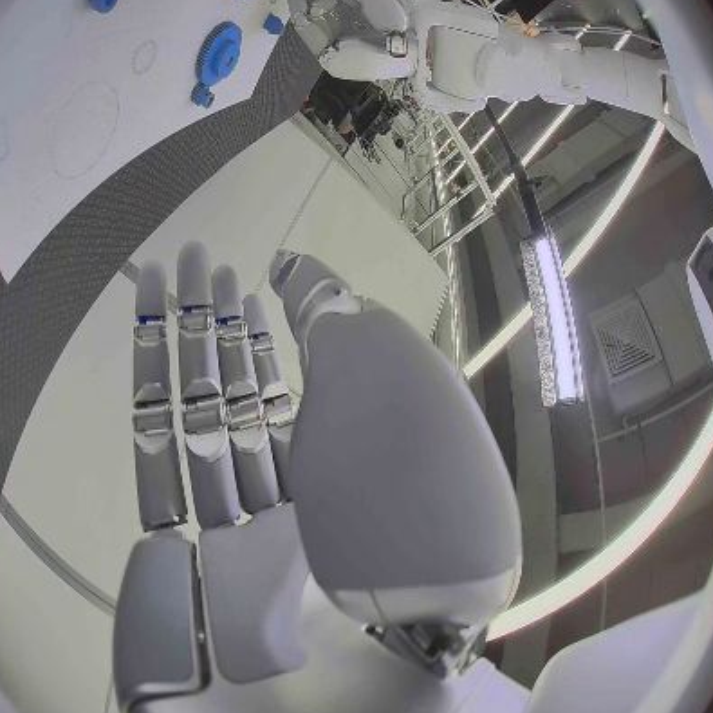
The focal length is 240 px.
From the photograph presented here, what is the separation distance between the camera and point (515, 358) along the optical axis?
2.414 m

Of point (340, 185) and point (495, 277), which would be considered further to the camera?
point (495, 277)

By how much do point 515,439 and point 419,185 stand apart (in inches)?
102.90

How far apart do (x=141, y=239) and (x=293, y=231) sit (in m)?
1.080

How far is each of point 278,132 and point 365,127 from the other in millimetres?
1012

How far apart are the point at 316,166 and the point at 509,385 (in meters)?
2.468

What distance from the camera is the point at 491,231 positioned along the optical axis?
2907 millimetres

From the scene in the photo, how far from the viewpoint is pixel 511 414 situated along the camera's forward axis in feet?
7.544

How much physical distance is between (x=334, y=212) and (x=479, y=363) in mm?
1414

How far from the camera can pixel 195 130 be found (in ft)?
0.759

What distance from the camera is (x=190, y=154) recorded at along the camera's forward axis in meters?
0.259

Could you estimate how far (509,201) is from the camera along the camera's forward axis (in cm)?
272.8

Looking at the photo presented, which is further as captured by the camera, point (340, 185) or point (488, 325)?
point (488, 325)

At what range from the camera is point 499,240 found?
110.78 inches

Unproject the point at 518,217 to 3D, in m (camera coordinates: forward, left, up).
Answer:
(2.607, -2.109, 1.391)

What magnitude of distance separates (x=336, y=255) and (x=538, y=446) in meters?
2.280

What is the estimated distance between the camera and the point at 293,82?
1.365 feet

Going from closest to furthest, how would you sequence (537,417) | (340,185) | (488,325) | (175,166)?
(175,166) < (340,185) < (537,417) < (488,325)

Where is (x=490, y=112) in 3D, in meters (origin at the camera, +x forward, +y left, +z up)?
(0.593, -0.458, 0.625)

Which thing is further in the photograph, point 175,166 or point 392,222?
point 392,222

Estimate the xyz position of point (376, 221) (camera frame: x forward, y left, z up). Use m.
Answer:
(1.370, -0.128, 0.636)

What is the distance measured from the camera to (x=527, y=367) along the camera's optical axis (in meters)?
2.265

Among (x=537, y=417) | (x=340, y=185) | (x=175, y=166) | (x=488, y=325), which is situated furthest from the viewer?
(x=488, y=325)
